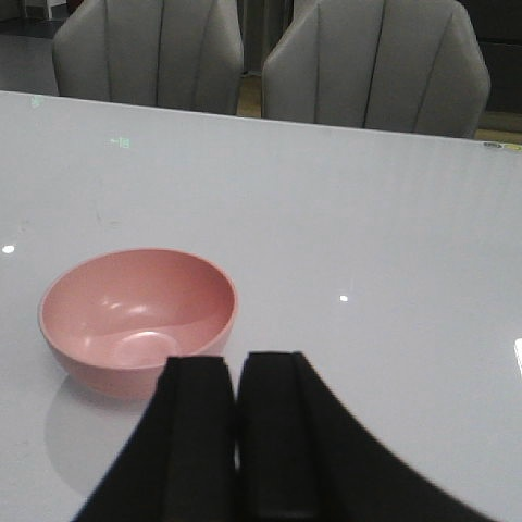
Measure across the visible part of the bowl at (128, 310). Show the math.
Real span: about 13.3 cm
Edge pixels: (60, 362), (218, 268)
Span in the image = sqrt((218 - 60)^2 + (362 - 268)^2) = 184 px
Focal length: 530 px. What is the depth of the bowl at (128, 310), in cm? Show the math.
Depth = focal length * real span / span in the image = 530 * 13.3 / 184 = 38.3 cm
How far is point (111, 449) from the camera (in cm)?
33.4
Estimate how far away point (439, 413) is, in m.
0.37
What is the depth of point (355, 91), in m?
1.23
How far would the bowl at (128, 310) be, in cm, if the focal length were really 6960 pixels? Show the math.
Depth = focal length * real span / span in the image = 6960 * 13.3 / 184 = 503.1 cm
